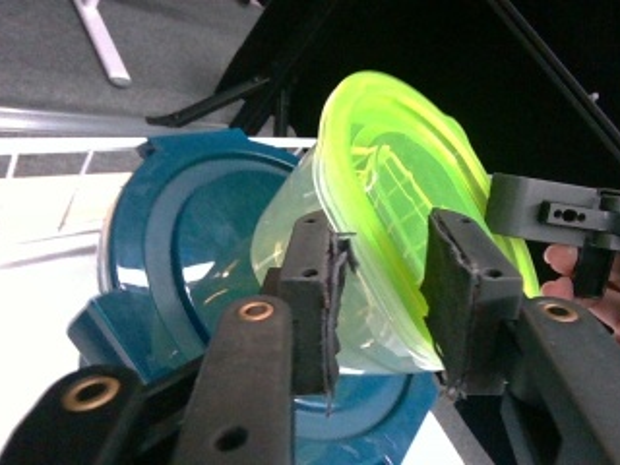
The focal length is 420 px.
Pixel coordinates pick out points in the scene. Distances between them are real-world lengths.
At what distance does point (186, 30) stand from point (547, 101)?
1622mm

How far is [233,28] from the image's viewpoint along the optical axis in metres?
2.241

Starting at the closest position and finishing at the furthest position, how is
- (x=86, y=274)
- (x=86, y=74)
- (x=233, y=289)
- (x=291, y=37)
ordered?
(x=233, y=289)
(x=86, y=274)
(x=291, y=37)
(x=86, y=74)

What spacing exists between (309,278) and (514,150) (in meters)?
1.122

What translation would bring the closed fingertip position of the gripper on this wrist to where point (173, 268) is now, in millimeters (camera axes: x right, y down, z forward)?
(-63, 4, 29)

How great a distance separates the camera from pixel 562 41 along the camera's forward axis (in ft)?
3.140

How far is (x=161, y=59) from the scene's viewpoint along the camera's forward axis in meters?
1.730

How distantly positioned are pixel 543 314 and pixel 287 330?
0.142 ft

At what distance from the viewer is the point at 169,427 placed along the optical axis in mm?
64

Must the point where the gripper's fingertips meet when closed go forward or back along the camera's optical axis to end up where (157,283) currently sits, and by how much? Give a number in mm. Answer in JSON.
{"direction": "forward", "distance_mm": 22}

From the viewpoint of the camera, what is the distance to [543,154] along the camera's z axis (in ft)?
3.284

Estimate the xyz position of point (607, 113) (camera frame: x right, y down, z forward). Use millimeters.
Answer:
(693, -278, 921)

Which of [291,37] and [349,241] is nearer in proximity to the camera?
[349,241]

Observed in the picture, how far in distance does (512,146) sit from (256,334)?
113.8 centimetres

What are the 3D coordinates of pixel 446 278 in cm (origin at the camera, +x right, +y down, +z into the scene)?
(2.9, 1.0, 8.8)

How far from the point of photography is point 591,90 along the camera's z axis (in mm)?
934

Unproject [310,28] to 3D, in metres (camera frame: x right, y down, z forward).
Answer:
(0.004, -0.571, 1.176)

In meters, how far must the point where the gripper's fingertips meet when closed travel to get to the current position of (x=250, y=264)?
0.066

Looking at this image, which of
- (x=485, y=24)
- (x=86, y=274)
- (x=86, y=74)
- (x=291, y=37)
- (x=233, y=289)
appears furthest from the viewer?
(x=86, y=74)

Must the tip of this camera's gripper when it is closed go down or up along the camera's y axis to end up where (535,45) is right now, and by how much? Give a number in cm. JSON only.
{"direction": "up", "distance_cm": 46.5}

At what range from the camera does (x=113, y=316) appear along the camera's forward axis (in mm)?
120

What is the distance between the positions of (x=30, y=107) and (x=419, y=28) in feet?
3.708

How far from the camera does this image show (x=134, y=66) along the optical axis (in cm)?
160.6

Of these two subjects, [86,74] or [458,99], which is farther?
[86,74]

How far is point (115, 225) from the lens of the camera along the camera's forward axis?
0.446 feet

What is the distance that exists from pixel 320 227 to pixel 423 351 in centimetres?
4.2

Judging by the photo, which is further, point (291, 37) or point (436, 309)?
point (291, 37)
